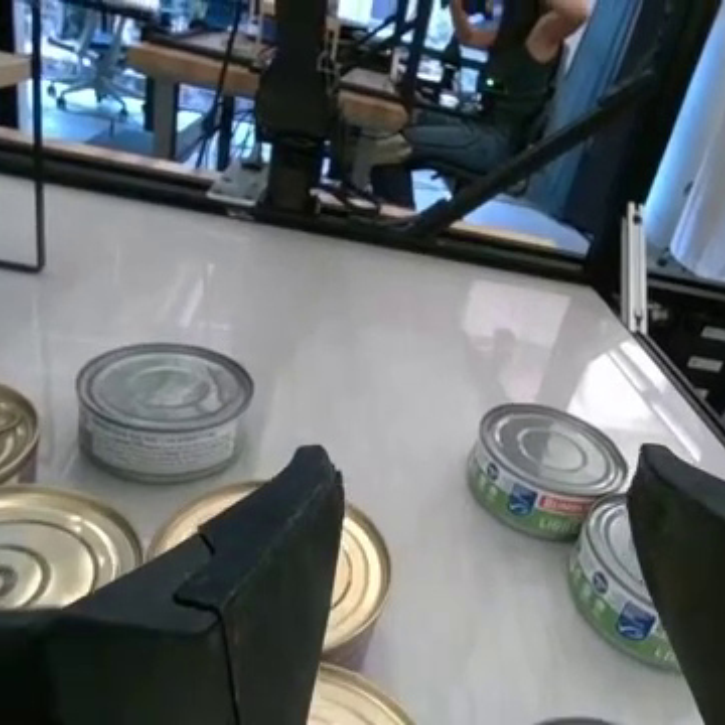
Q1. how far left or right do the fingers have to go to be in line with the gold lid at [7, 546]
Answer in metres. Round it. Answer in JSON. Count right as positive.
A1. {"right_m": -0.15}

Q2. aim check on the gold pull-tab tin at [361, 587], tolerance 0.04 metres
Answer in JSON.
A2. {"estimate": false}

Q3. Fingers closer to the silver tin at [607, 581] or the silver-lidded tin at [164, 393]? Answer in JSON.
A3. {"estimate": "silver tin"}

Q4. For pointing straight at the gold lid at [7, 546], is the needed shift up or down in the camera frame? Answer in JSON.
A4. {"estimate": "down"}

